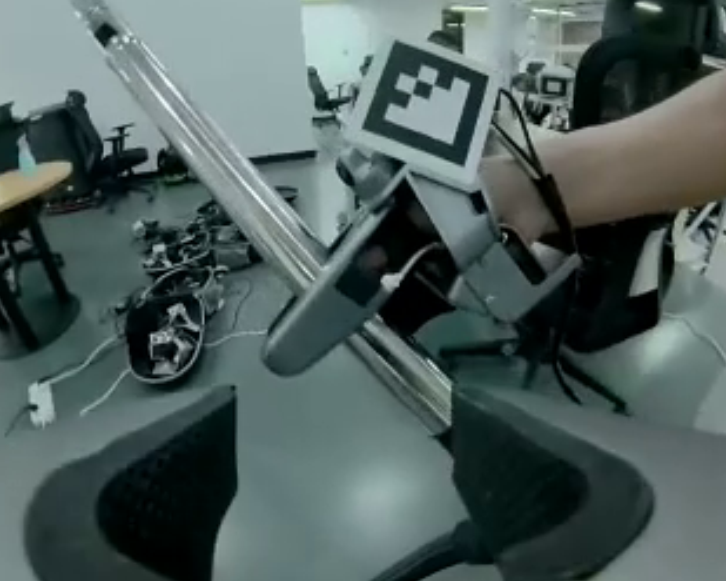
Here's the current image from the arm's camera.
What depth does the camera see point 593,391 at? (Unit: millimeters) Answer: Close to 1158 mm.
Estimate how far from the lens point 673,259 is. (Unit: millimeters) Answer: 778 mm.
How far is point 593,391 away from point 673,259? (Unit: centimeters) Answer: approx 57.0 cm
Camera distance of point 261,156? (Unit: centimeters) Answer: The depth is 371.3 cm.
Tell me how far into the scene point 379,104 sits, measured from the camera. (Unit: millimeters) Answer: Roughly 152 mm from the viewpoint.
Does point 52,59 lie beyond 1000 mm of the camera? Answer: yes
